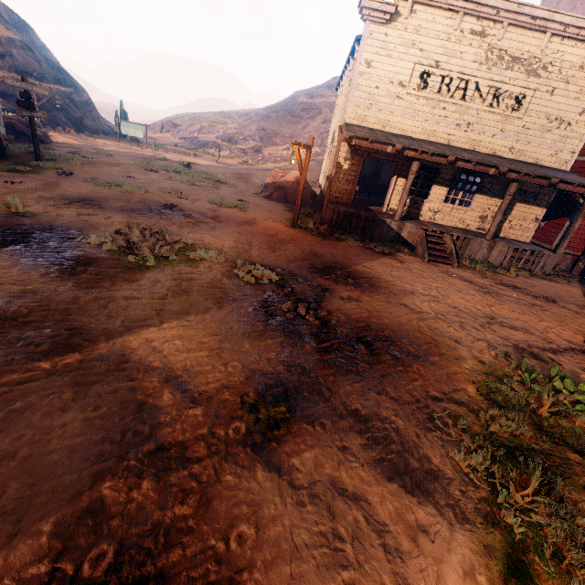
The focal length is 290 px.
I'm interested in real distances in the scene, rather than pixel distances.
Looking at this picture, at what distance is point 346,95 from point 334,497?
15.1m

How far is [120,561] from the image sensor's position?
206 centimetres

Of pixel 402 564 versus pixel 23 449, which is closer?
pixel 402 564

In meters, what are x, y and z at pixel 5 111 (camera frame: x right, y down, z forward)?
(-21.42, -13.49, 21.86)

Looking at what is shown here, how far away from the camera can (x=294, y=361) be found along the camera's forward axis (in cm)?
438

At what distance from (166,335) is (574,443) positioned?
5743 mm

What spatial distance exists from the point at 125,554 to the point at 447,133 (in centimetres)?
1554

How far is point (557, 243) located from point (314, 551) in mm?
17931

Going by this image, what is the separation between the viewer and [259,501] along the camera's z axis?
8.45ft

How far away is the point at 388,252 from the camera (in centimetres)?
1123

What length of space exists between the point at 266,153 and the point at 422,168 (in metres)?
31.2

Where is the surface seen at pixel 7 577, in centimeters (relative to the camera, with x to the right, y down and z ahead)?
(-183, 183, 188)

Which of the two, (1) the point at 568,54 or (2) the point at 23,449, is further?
(1) the point at 568,54

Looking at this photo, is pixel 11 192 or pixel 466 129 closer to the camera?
pixel 11 192

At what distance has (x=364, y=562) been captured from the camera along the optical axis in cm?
231

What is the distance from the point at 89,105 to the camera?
3192cm

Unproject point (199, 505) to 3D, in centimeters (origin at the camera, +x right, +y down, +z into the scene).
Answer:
(-78, 179, 245)

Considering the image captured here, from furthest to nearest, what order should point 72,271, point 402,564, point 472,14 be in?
point 472,14 → point 72,271 → point 402,564

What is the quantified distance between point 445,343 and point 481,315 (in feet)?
7.97

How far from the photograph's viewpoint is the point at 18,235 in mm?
6285

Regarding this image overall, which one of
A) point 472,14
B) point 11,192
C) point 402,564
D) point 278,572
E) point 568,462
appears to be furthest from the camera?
point 472,14

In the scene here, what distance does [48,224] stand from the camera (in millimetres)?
7152

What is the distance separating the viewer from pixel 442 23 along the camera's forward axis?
430 inches
